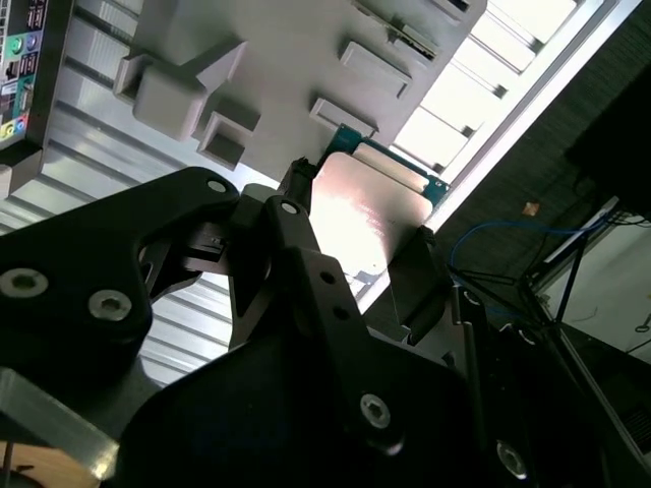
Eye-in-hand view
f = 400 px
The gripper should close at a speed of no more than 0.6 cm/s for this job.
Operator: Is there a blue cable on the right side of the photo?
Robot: Yes, a thin blue cable is visible on the right.
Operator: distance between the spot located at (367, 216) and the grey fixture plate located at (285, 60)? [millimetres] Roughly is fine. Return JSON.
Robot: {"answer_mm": 211}
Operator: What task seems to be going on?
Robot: Handling an electronic part over a fixture
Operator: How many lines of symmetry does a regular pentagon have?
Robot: A regular pentagon has five lines of symmetry.
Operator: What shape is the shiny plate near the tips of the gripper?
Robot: It is roughly a rectangle with rounded corners.
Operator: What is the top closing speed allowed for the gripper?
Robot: 0.6 cm/s
